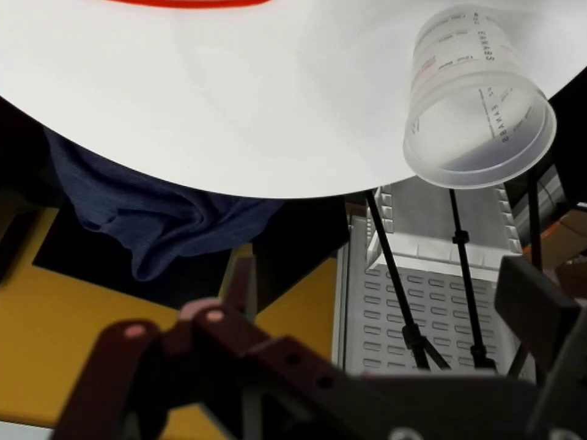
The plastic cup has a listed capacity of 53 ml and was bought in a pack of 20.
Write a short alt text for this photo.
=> A translucent plastic cup lies on its side at the edge of a white round-edged table, seen from a robot gripper's camera.
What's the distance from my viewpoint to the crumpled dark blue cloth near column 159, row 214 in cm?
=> 73 centimeters
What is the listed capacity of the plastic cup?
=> The plastic cup's listed capacity is 53 ml.
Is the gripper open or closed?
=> It looks open.
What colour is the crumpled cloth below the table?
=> The crumpled cloth is dark blue.
